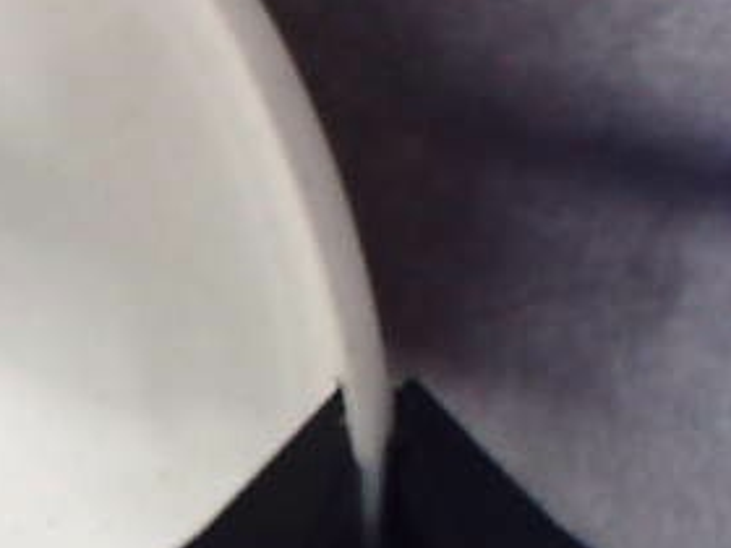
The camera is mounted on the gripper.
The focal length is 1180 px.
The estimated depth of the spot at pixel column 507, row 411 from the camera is 17cm.
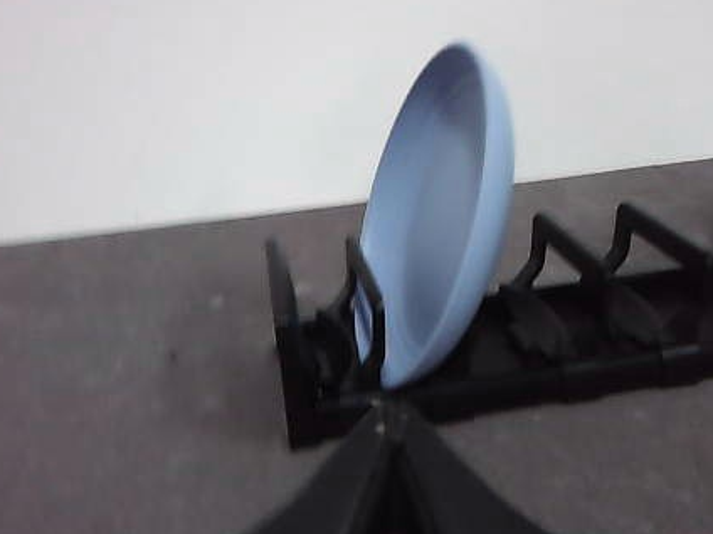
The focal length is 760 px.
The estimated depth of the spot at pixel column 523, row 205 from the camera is 73cm.
